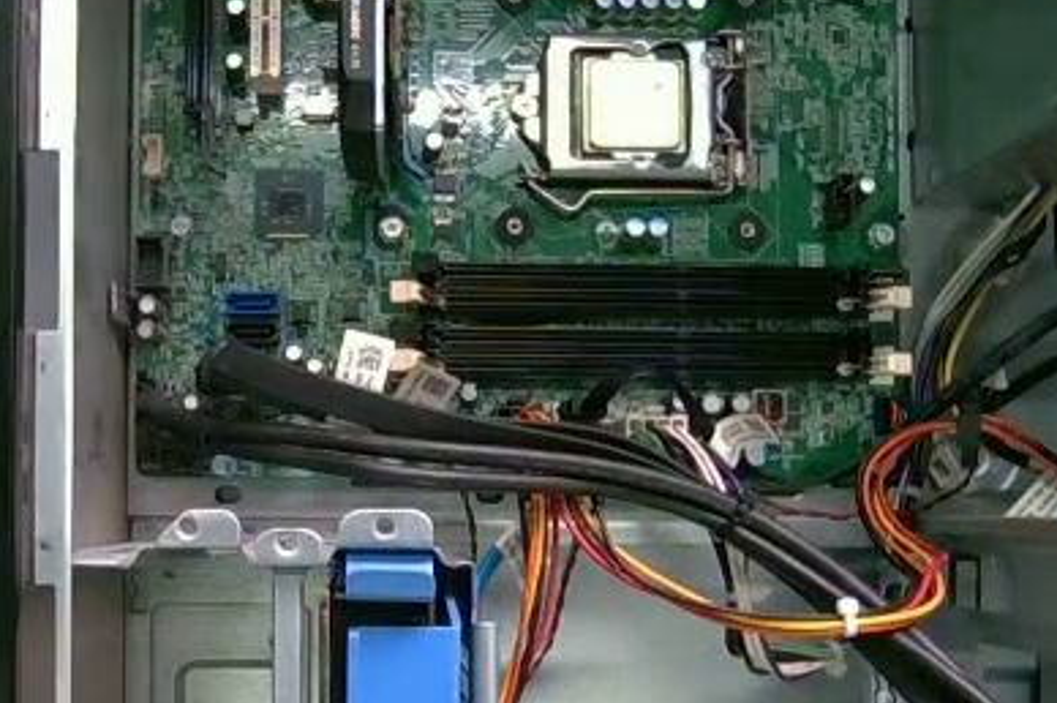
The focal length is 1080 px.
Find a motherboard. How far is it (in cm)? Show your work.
Pixel: (518, 118)
Edges: (137, 156), (897, 156)
Apparent span = 897 - 137 = 760 px
Actual span ≈ 24.2 cm
Distance = focal length * actual span / apparent span = 1080 * 24.2 / 760 = 34.4 cm
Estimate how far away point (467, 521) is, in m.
0.295
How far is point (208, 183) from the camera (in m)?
0.337
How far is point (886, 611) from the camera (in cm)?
25.7
